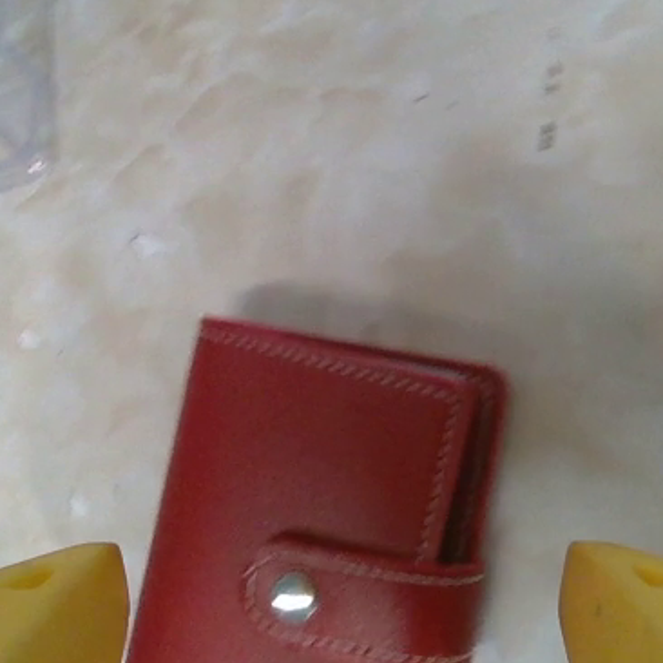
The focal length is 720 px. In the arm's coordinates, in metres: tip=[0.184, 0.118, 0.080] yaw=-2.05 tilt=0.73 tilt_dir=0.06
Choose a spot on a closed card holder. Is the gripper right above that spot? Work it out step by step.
Closed card holder: pixel (305, 464)
Where the gripper would land: (468, 519)
Error right in the picture ≈ -0.033 m
Error up in the picture ≈ 0.011 m
Picture right, in the arm's axes = (cos(yaw), sin(yaw)) = (cos(-2.05), sin(-2.05)) = (-0.461, -0.887)
Picture up, in the arm's axes = (-sin(yaw), cos(yaw)) = (0.887, -0.461)
Move = error right × picture right + error up × picture up = -0.033 × (-0.461, -0.887) + 0.011 × (0.887, -0.461) = (0.025, 0.024) m
New position = tip + move = (0.184, 0.118) + (0.025, 0.024) = (0.209, 0.142) m
Distance to move = √(0.025² + 0.024²) = 0.035 m
Lined up (within 0.02 m)? 0.035 ≥ 0.02, so no
